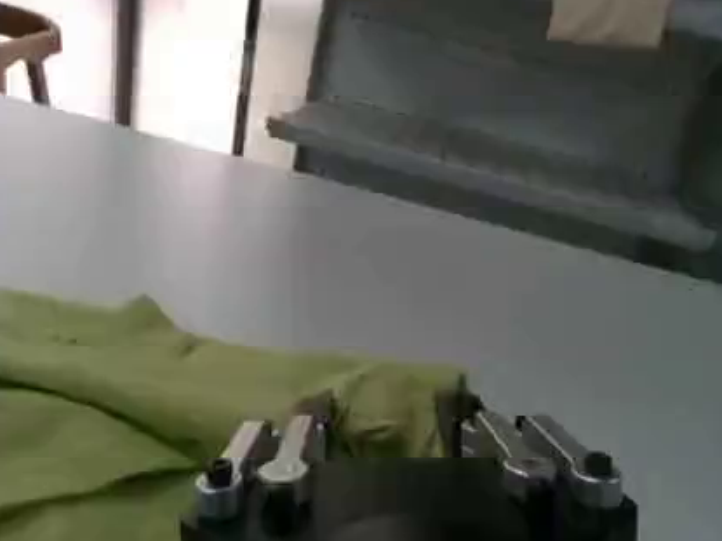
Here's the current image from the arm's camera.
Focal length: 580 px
Estimate depth: point (x=602, y=197). I need it in centimeters.
Approximately 115 cm.
How far do you reckon point (x=289, y=18) is from point (x=173, y=82), in centimeters?
Approximately 47 cm.
How far from point (x=701, y=520) is point (x=373, y=108), in centimeters?
Approximately 134 cm.
distance from camera to point (x=228, y=211), in centimeters?
Approximately 49 cm.
If I'm looking through this camera, how far away is point (x=173, y=82), in centimeters?
Approximately 185 cm.
Measure how far point (x=228, y=211) and point (x=602, y=197) are from each other. I need it in centimeters.
Approximately 89 cm.
Could you check if point (x=701, y=520) is closer to the camera than 20 cm?
No.
checking depth order, point (x=441, y=25) or point (x=289, y=18) nearer the camera?
Point (x=441, y=25).
